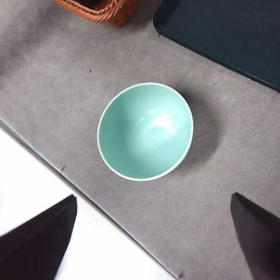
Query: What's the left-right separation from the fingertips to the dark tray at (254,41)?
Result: Right 13.2 centimeters
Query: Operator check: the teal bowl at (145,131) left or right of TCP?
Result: Left
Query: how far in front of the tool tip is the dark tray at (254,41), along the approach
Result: About 26.6 centimeters
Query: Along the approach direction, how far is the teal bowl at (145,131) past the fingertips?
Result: About 24.3 centimeters
